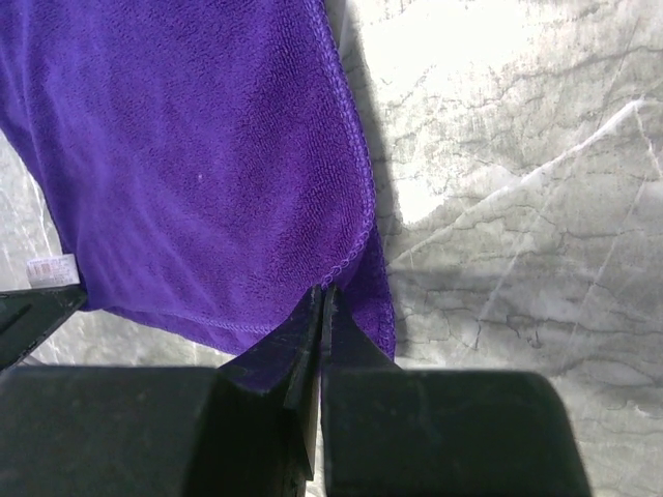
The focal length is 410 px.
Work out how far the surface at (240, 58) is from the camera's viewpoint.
Looks like 146 millimeters.
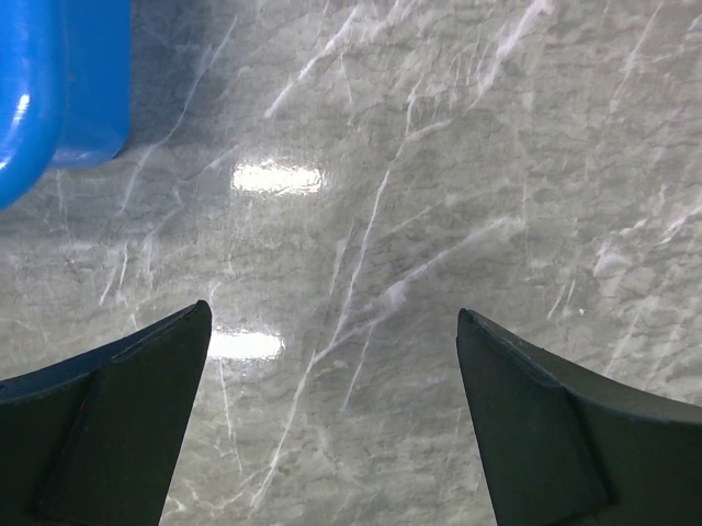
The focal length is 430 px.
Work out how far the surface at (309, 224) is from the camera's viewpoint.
Looks like 258 millimeters.
